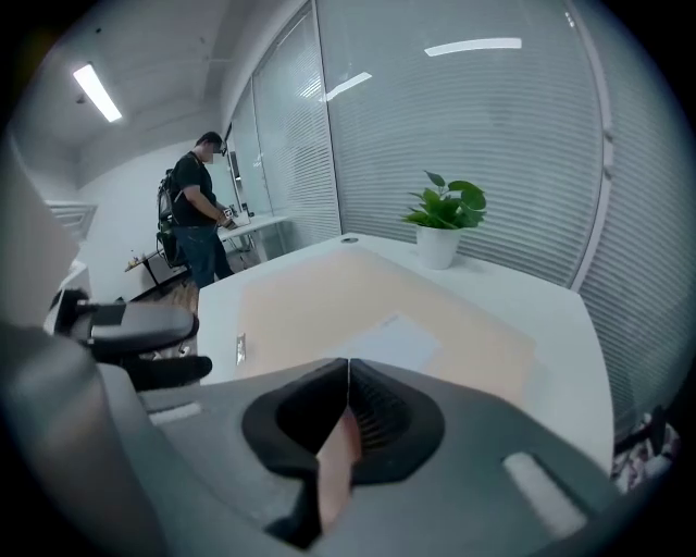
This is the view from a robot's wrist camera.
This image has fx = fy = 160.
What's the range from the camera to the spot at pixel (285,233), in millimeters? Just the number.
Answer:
1580
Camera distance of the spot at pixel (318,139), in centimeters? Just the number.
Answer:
75.9
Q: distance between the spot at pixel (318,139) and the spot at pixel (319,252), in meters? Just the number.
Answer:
0.747
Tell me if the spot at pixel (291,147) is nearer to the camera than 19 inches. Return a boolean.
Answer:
false
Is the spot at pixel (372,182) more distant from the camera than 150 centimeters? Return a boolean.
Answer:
false
